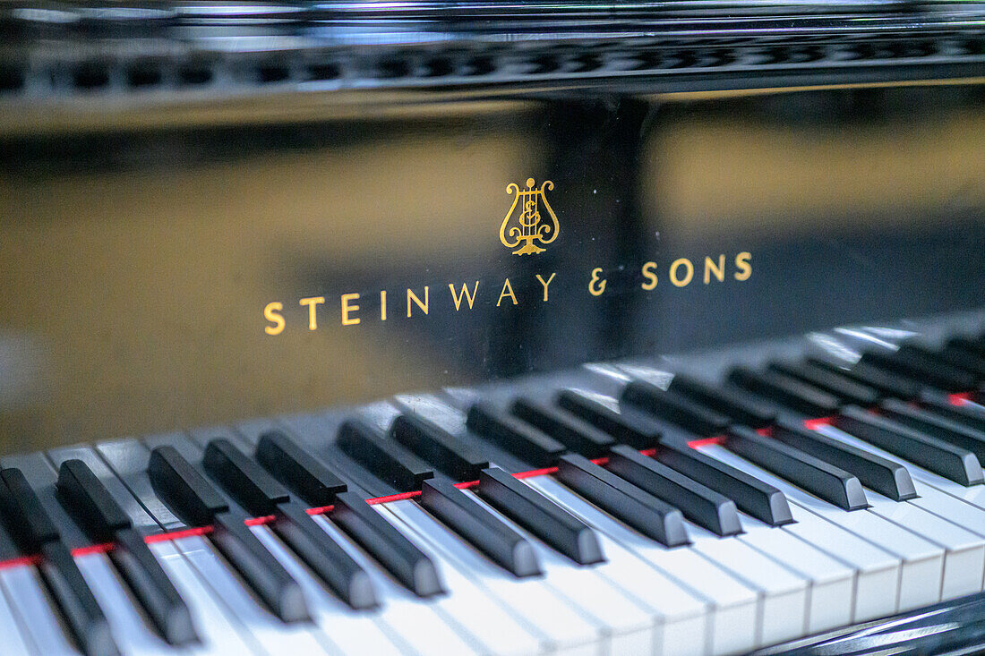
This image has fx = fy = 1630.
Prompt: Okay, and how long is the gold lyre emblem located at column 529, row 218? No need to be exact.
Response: 4 cm

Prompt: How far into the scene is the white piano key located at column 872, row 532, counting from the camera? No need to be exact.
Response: 74 cm

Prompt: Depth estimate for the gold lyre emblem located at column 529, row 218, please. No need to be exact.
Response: 78 cm

